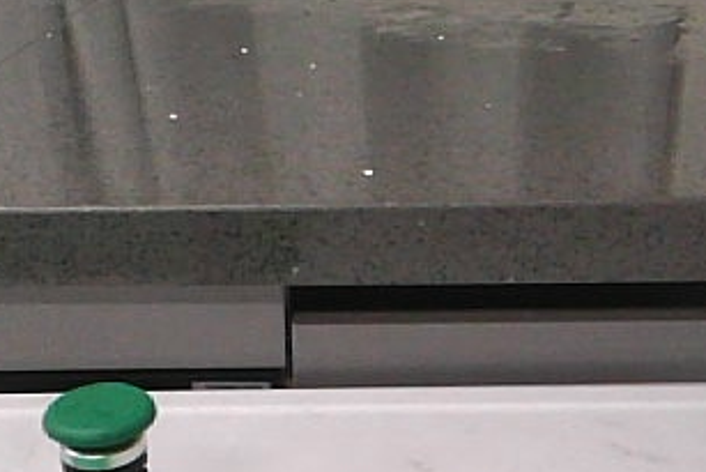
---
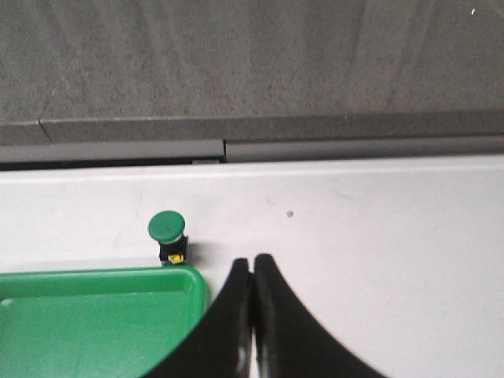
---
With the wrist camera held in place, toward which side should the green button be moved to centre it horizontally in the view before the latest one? Right.
